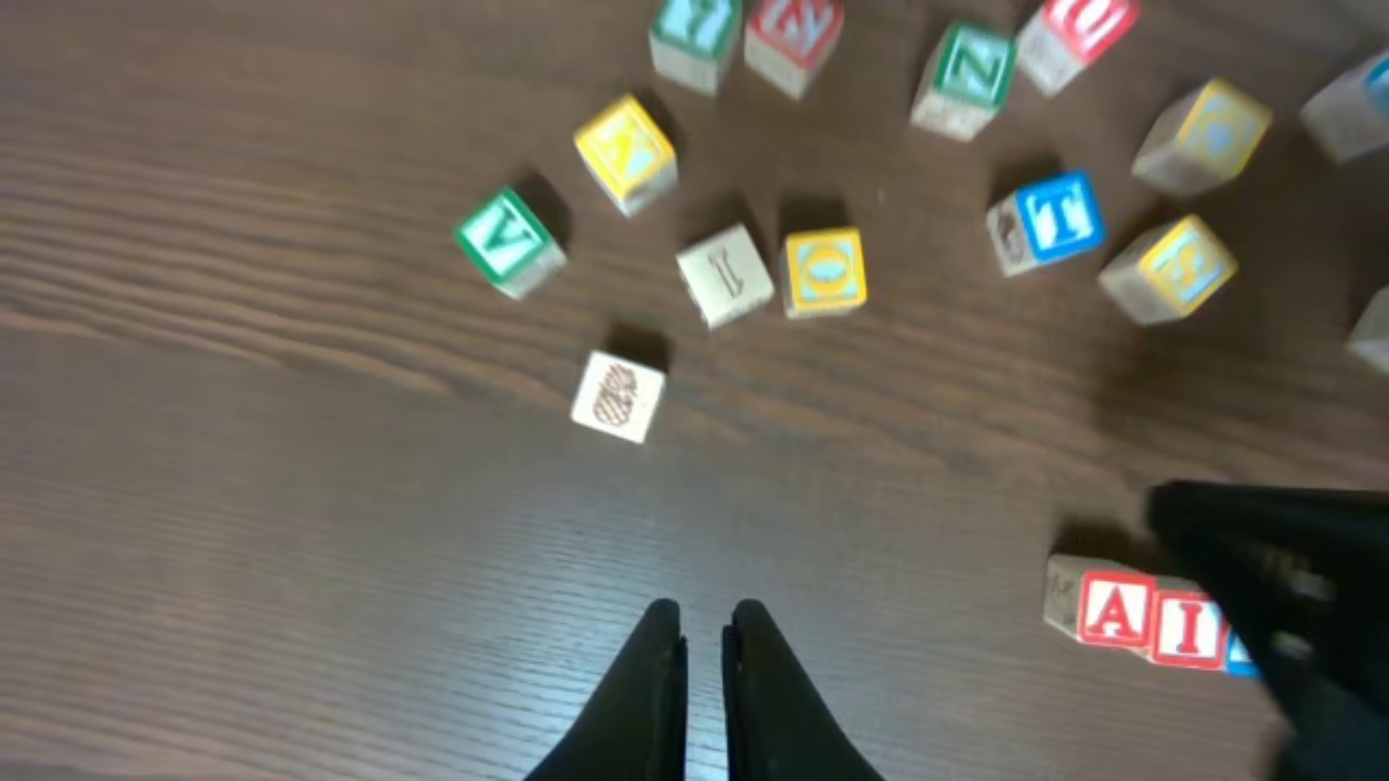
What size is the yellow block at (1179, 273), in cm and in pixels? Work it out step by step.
True size ≈ 3.1 cm
Edge pixels: (1160, 291), (1216, 240)
Size in pixels = sqrt((1216 - 1160)^2 + (291 - 240)^2) = 76 px
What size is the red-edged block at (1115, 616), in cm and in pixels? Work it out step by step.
True size ≈ 2.9 cm
Edge pixels: (1113, 647), (1119, 574)
Size in pixels = sqrt((1119 - 1113)^2 + (647 - 574)^2) = 73 px
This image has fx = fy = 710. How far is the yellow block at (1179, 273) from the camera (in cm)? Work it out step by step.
Depth = focal length * true size / size in pixels = 710 * 3.1 / 76 = 29.0 cm
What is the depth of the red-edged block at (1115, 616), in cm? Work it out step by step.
Depth = focal length * true size / size in pixels = 710 * 2.9 / 73 = 28.2 cm
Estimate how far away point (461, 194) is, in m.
0.313
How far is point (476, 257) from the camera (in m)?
0.282
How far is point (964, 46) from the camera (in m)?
0.284
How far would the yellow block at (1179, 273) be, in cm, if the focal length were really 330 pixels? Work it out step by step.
Depth = focal length * true size / size in pixels = 330 * 3.1 / 76 = 13.5 cm
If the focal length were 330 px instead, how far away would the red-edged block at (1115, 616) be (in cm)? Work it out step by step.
Depth = focal length * true size / size in pixels = 330 * 2.9 / 73 = 13.1 cm
